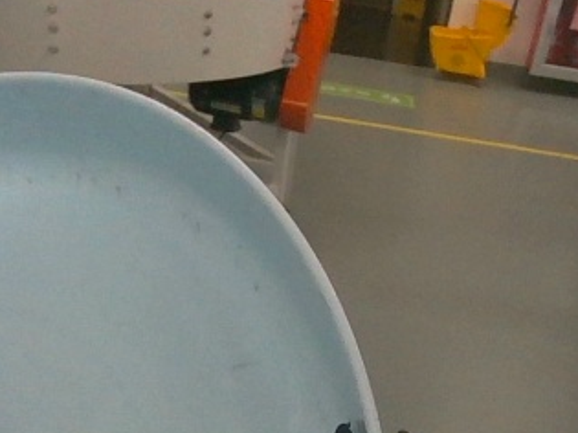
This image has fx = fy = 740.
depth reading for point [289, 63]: 2149 mm
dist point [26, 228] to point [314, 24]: 2101 mm
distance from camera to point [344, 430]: 89 mm
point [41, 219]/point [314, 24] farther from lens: Point [314, 24]
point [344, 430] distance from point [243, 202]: 47 mm
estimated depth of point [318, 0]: 2154 mm
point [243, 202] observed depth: 123 mm
